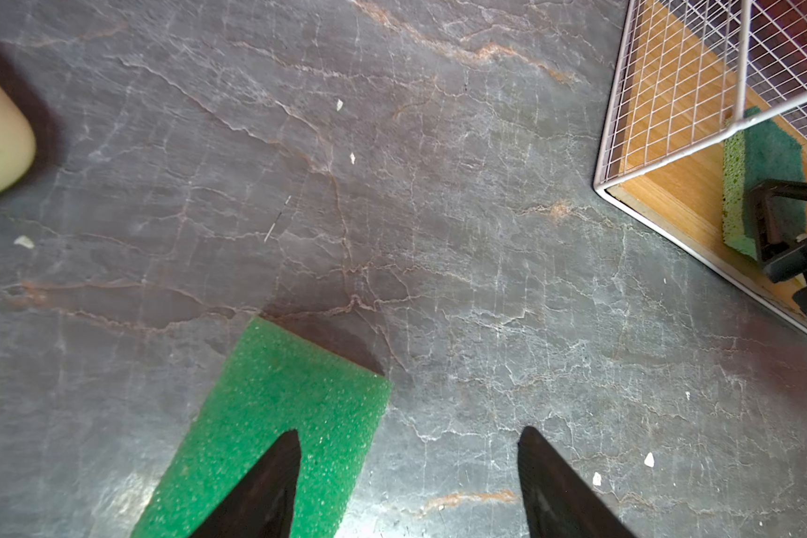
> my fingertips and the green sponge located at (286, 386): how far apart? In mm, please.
60
